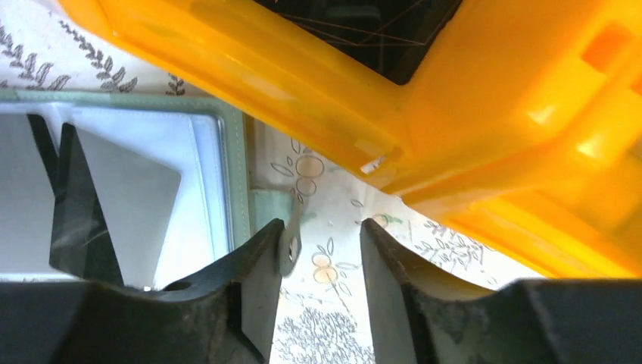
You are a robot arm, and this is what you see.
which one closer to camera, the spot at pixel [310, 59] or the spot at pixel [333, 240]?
spot at pixel [310, 59]

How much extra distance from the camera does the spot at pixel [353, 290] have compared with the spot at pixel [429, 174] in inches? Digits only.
3.3

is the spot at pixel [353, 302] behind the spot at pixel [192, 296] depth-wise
Yes

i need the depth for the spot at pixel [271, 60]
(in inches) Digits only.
3.5

